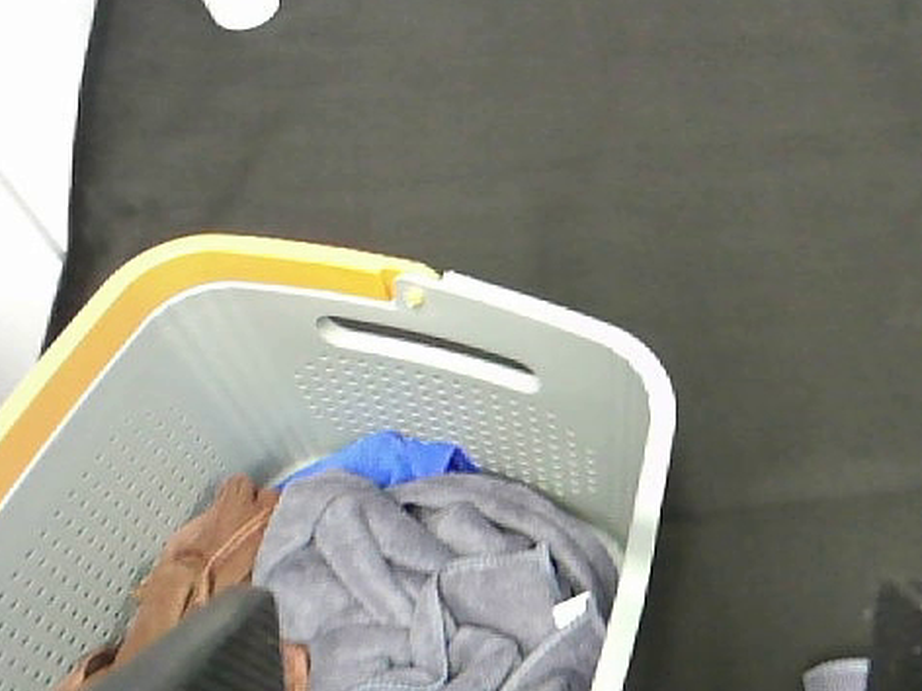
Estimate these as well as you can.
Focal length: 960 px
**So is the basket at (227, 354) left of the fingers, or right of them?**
Left

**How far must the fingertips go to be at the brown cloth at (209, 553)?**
0.420 metres

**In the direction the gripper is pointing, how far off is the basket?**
0.372 metres

